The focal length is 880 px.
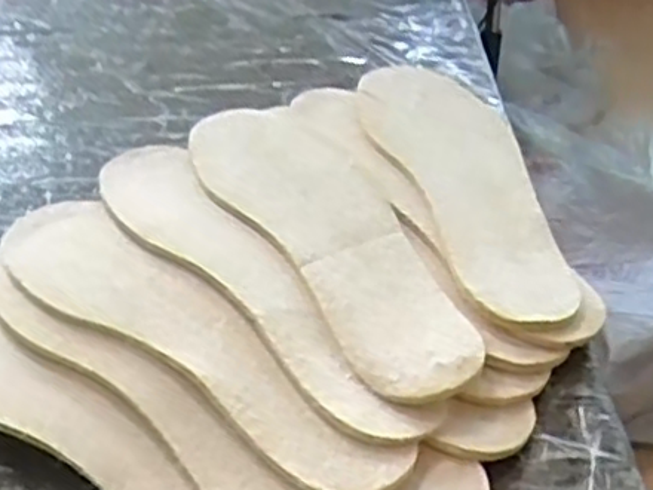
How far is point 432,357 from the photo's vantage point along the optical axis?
1.380 feet

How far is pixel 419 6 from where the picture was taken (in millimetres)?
737

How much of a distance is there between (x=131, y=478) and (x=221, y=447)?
0.041 meters

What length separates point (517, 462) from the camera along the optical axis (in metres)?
0.411

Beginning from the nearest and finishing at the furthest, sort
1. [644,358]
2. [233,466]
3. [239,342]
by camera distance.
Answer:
[233,466], [239,342], [644,358]

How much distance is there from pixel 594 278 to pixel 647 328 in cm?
18.3

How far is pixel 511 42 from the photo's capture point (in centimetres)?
180.8

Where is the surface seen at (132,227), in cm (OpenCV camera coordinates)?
(-10.7, -0.9, 48.9)

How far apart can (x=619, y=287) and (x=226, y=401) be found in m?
1.095

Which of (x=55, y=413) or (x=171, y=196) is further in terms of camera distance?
(x=171, y=196)

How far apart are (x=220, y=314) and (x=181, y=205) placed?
8.8 centimetres

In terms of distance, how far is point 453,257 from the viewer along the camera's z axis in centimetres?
48.1

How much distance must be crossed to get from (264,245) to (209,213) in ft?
0.140

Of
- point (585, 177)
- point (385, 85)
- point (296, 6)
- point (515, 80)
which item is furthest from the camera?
point (515, 80)

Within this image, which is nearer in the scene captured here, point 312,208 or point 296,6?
point 312,208

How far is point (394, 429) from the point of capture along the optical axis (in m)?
0.394

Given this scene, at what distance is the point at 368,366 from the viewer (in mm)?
418

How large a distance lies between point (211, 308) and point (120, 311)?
4.5 centimetres

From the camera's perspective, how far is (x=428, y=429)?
1.323 feet

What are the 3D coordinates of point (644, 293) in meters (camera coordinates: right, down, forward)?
(0.487, 0.074, 1.346)

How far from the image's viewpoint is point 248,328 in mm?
437

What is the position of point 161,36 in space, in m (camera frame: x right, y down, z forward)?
(-0.134, -0.169, 0.717)

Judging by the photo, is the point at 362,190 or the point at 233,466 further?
the point at 362,190
